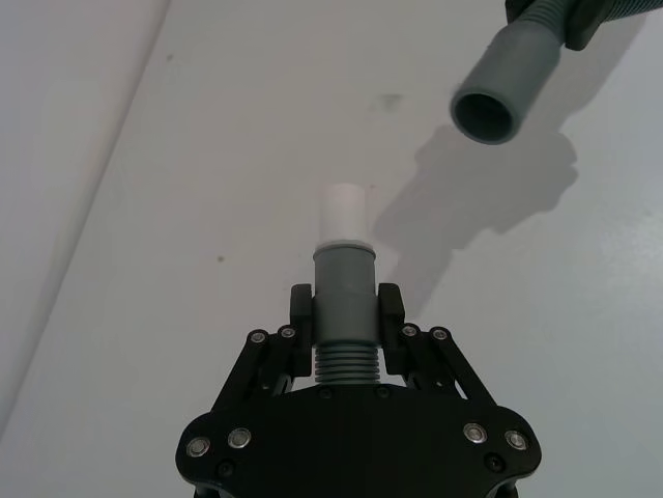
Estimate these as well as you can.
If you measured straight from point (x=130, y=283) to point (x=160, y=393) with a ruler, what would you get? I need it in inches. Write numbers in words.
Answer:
Four inches
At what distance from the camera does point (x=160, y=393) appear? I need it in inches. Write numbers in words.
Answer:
Twelve inches
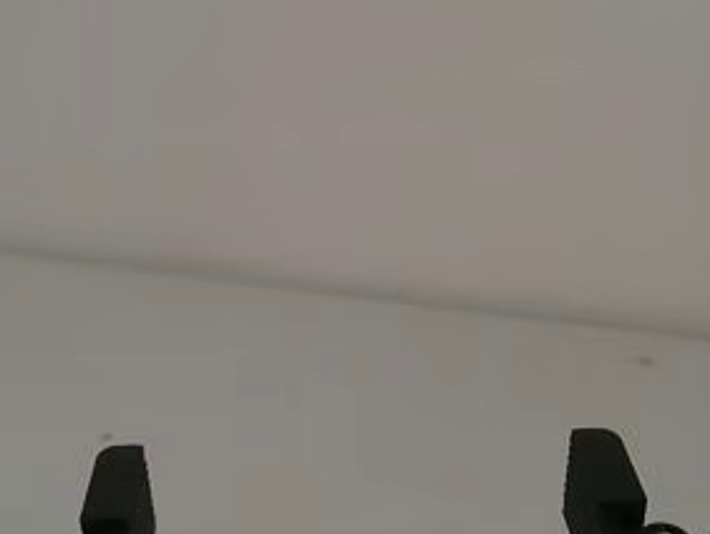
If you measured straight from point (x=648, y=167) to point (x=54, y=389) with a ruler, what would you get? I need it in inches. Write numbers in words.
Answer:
Thirteen inches
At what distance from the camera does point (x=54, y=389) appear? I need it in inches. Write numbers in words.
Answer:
Nineteen inches
